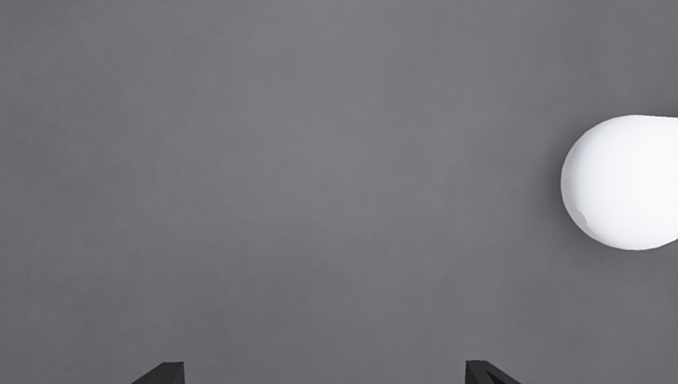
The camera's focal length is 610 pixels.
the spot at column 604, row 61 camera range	0.29 m
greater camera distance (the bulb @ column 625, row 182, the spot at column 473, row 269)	the spot at column 473, row 269
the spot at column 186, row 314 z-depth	0.26 m
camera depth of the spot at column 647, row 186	0.24 m
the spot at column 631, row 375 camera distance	0.31 m
